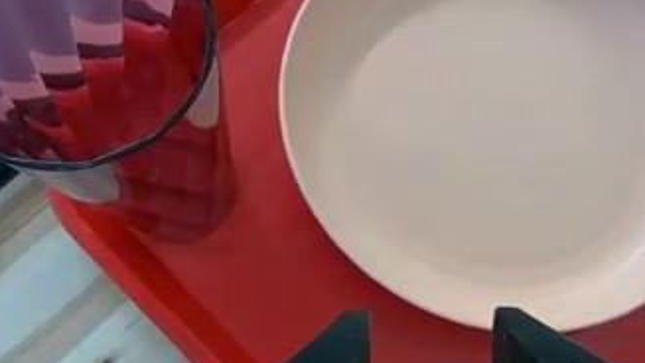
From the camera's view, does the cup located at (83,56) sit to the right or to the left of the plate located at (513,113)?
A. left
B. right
A

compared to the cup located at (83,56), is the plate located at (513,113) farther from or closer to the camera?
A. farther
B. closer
A

